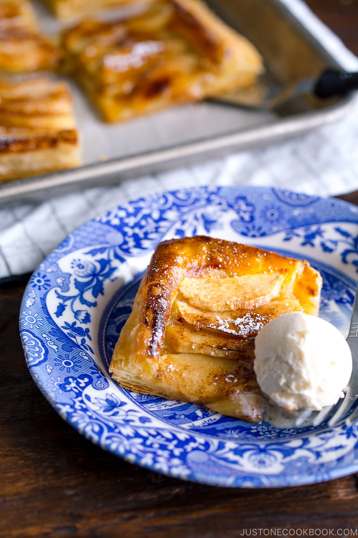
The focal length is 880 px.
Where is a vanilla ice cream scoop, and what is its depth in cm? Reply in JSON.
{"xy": [302, 361], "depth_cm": 40.5}
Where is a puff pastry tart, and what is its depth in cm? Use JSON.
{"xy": [208, 322], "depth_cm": 43.6}
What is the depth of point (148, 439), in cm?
39.0
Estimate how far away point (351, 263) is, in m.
0.50
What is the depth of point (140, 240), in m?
0.51
